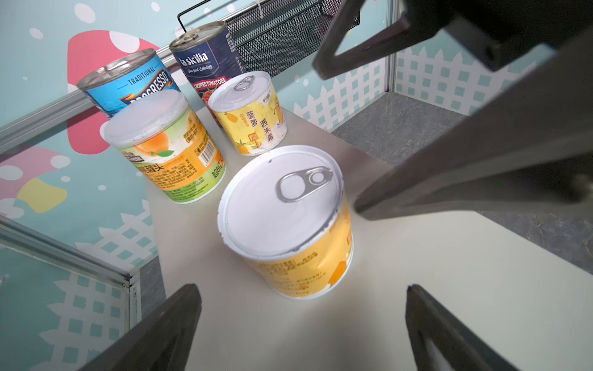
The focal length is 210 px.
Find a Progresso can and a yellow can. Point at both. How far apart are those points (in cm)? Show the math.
Progresso can: at (134, 76), depth ≈ 21.2 cm
Yellow can: at (244, 103), depth ≈ 20.9 cm
Difference in the image plane ≈ 11.6 cm
Depth difference = 21.2 - 20.9 = 0.3 cm
Straight-line distance = sqrt(difference in the image plane^2 + depth difference^2) = sqrt(11.6^2 + 0.3^2) = 11.6 cm
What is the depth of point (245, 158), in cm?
25.5
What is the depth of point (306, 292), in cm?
12.8
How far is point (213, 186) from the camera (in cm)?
23.1
